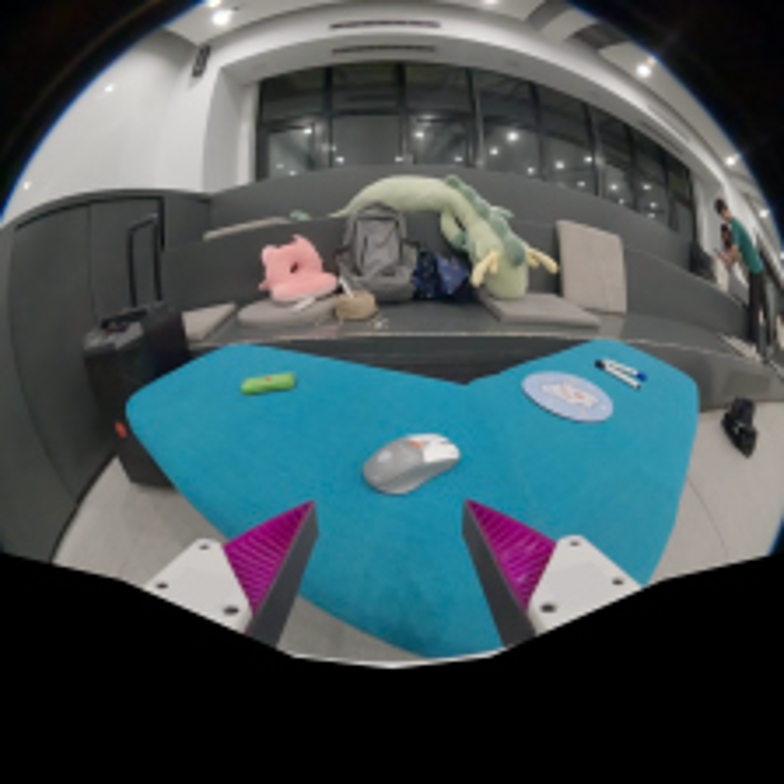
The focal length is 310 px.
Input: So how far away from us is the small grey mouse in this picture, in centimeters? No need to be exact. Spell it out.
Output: thirty-six centimetres
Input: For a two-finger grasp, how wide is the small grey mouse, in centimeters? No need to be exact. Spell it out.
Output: six centimetres
